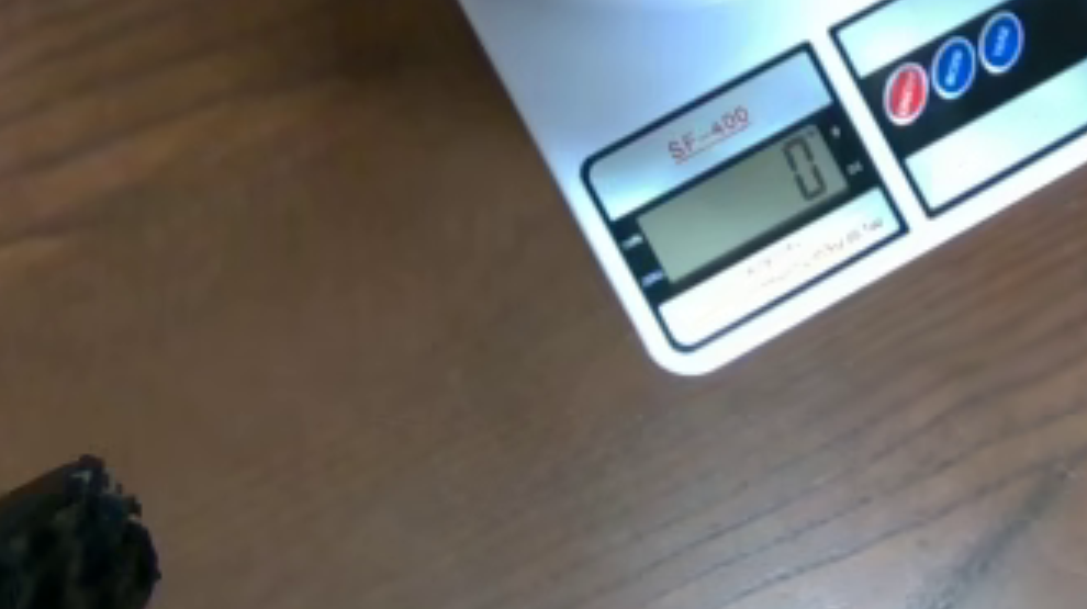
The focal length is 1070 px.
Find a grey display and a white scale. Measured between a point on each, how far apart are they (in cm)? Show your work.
Grey display: at (785, 179), depth ≈ 27.3 cm
White scale: at (798, 110), depth ≈ 27.4 cm
Difference across the image ≈ 1.8 cm
Depth difference = 27.4 − 27.3 = 0.1 cm
Total distance = √(difference across the image² + depth difference²) = √(1.8² + 0.1²) = 1.8 cm
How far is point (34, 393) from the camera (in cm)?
28.1
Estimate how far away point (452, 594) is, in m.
0.274
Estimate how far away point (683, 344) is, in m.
0.269
